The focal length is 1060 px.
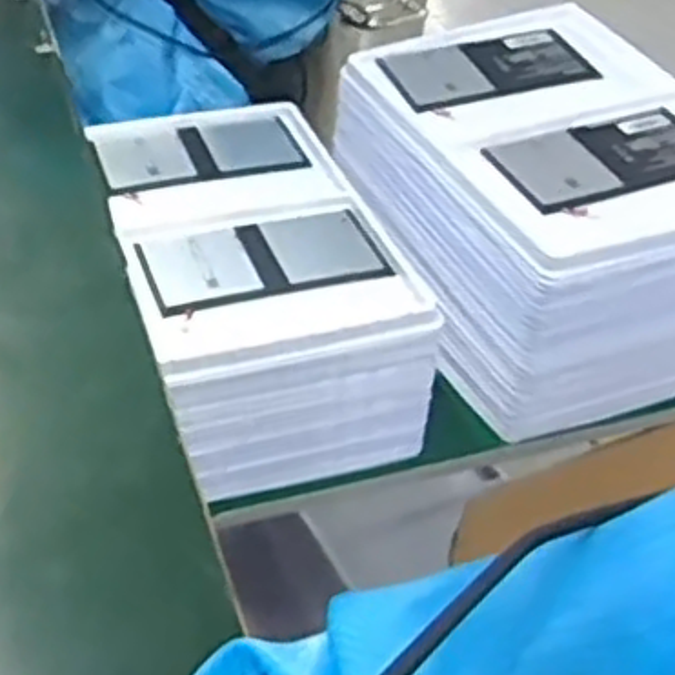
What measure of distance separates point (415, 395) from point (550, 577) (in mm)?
484

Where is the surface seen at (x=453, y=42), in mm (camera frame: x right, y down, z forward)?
(104, -268, 968)

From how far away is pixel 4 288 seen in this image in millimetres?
592

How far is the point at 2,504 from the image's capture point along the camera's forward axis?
0.468 metres

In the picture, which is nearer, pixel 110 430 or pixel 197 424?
pixel 110 430

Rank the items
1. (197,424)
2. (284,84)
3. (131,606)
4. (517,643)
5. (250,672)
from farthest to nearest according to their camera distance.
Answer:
(284,84) > (197,424) > (131,606) > (250,672) > (517,643)

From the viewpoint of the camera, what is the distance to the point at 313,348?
71.3 cm

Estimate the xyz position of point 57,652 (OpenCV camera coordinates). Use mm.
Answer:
(-110, 124, 411)

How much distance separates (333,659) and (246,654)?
33 mm

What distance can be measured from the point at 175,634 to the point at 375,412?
373 mm

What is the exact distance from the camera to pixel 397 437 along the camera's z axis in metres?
0.802

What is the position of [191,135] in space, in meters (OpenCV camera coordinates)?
(-0.127, -0.176, 0.910)

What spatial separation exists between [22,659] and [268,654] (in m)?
0.118

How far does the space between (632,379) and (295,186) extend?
30.8 centimetres

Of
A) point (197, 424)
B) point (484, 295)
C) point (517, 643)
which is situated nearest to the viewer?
point (517, 643)

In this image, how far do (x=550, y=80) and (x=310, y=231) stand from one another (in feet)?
0.903

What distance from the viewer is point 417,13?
1594 millimetres

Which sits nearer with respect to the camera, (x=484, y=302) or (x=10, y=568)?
(x=10, y=568)

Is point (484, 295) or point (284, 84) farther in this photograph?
point (284, 84)

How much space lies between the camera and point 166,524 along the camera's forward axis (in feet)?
1.514

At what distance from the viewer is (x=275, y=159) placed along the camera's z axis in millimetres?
900

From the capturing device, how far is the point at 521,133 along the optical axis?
85.9cm

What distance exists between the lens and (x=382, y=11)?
1.595 m
